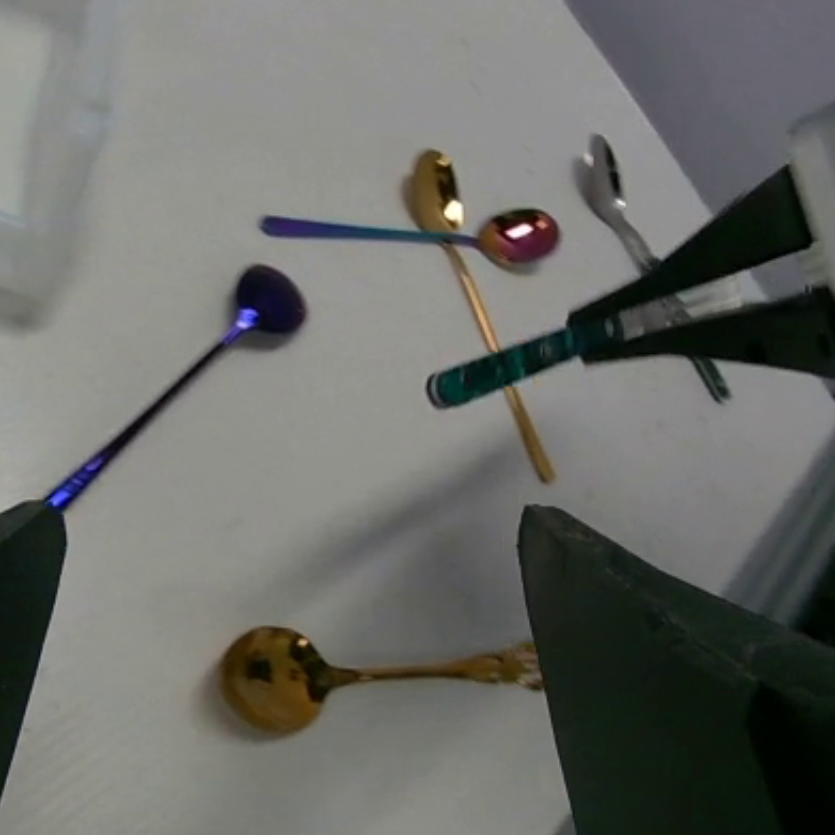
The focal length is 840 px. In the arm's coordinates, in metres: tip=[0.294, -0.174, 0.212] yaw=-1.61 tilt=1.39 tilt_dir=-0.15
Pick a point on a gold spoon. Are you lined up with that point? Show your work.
Gold spoon: at (278, 682)
Where the gripper would land if lowered straight down: (21, 689)
Offset right in the image: about 0.092 m
Offset up in the image: about 0.008 m
Image right, in the arm's axes = (cos(yaw), sin(yaw)) = (cos(-1.61), sin(-1.61)) = (-0.039, -0.999)
Image up, in the arm's axes = (-sin(yaw), cos(yaw)) = (0.999, -0.039)
Move = offset right * image right + offset up * image up = 0.092 * (-0.039, -0.999) + 0.008 * (0.999, -0.039) = (0.004, -0.092) m
Goal = tip + move = (0.294, -0.174) + (0.004, -0.092) = (0.298, -0.266) m
Distance to move = sqrt(0.004^2 + (-0.092)^2) = 0.092 m
Lined up (within 0.02 m)? 0.092 >= 0.02, so no
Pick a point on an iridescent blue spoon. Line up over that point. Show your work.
Iridescent blue spoon: at (270, 304)
Where the gripper would land if lowered straight down: (21, 689)
Offset right in the image: about 0.085 m
Offset up in the image: about 0.187 m
Image right, in the arm's axes = (cos(yaw), sin(yaw)) = (cos(-1.61), sin(-1.61)) = (-0.039, -0.999)
Image up, in the arm's axes = (-sin(yaw), cos(yaw)) = (0.999, -0.039)
Move = offset right * image right + offset up * image up = 0.085 * (-0.039, -0.999) + 0.187 * (0.999, -0.039) = (0.183, -0.092) m
Goal = tip + move = (0.294, -0.174) + (0.183, -0.092) = (0.477, -0.266) m
Distance to move = sqrt(0.183^2 + (-0.092)^2) = 0.205 m
Lined up already (within 0.02 m)? 0.205 >= 0.02, so no
